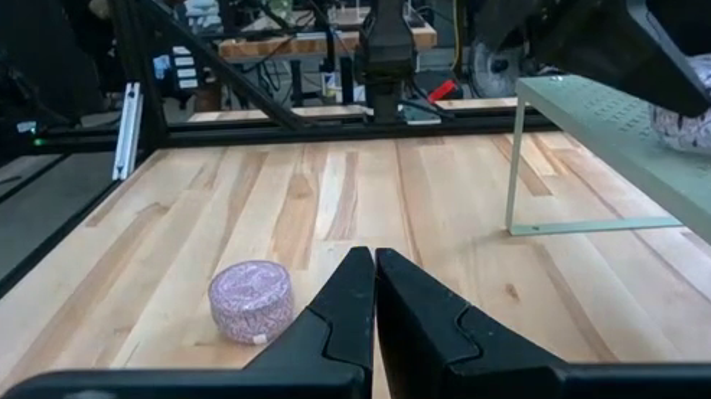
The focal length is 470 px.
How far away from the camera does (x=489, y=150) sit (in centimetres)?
65.1

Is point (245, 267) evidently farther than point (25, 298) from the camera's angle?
No

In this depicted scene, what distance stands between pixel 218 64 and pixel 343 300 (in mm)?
679

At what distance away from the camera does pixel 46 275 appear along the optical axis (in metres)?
0.437

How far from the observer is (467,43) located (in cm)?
349.1

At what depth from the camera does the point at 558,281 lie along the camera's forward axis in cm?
39.9

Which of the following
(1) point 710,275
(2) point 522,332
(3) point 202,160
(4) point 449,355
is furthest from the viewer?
(3) point 202,160

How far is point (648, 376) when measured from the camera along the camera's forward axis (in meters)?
0.036

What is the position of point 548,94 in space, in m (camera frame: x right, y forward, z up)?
(0.145, 0.357, 0.079)

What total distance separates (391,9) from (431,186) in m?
0.248

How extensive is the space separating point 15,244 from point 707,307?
8.573 ft

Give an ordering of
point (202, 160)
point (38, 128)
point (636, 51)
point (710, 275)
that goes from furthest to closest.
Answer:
point (38, 128) > point (202, 160) > point (710, 275) > point (636, 51)

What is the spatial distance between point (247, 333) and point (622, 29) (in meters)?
0.293

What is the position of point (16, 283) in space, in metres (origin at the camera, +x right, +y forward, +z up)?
(-0.319, 0.428, -0.079)

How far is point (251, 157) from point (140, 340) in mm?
361

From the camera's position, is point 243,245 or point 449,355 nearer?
point 449,355

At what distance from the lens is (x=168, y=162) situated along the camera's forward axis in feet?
2.214

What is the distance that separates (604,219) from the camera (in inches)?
18.98

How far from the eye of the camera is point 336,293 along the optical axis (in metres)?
0.082

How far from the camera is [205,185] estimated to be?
0.603 meters

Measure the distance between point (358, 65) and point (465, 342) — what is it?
66.3 centimetres

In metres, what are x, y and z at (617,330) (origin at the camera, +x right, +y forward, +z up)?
(0.190, 0.347, -0.095)

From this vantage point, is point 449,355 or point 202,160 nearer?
point 449,355
